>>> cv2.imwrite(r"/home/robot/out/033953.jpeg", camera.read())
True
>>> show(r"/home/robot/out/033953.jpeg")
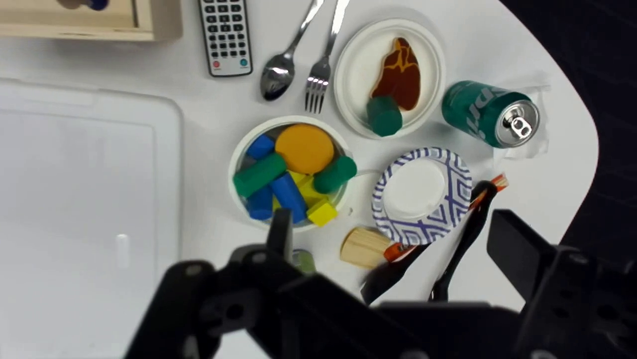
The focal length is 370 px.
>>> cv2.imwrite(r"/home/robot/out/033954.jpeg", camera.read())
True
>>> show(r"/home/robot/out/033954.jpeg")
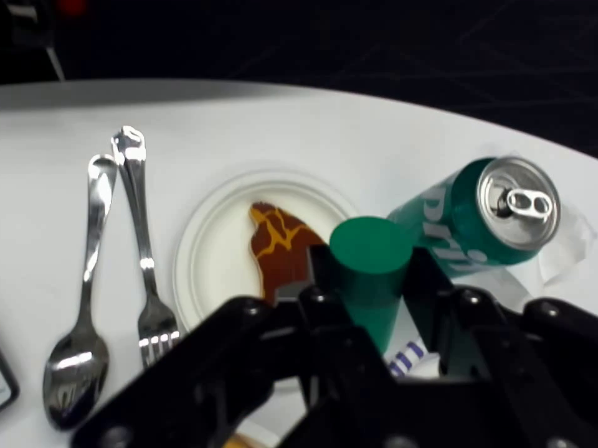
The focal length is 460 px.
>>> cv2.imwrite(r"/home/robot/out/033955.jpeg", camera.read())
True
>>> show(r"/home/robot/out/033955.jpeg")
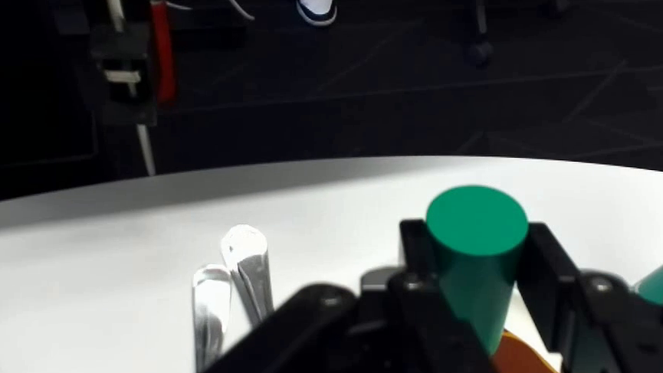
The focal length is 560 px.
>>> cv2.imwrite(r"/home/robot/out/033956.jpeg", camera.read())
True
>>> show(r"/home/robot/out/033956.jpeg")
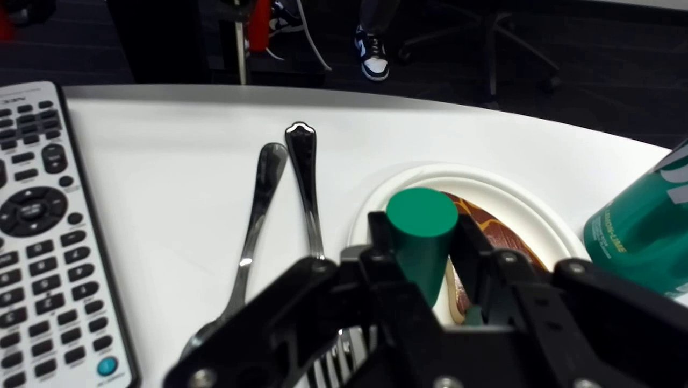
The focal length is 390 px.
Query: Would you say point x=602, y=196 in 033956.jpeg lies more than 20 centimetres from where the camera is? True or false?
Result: true
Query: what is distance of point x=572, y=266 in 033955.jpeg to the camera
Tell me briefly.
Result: About 13.5 centimetres.
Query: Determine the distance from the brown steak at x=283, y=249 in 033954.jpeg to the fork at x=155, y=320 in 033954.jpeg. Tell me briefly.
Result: ~10.0 centimetres
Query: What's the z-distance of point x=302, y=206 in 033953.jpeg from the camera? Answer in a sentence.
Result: The camera is 45.7 centimetres from point x=302, y=206 in 033953.jpeg.
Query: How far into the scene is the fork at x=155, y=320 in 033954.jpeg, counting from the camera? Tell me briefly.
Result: Roughly 29.9 centimetres from the viewpoint.
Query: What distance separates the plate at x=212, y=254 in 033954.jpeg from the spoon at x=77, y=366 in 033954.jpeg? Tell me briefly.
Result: roughly 10.9 centimetres
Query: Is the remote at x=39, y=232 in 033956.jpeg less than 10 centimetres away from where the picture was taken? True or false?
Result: false
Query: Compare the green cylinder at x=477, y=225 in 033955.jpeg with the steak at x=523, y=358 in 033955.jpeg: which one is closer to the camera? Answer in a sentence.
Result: It's the green cylinder.
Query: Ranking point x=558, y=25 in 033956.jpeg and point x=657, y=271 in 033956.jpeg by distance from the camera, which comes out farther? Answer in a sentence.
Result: Point x=558, y=25 in 033956.jpeg lies farther out.
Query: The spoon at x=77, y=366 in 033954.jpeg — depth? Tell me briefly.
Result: About 26.8 centimetres from the camera.
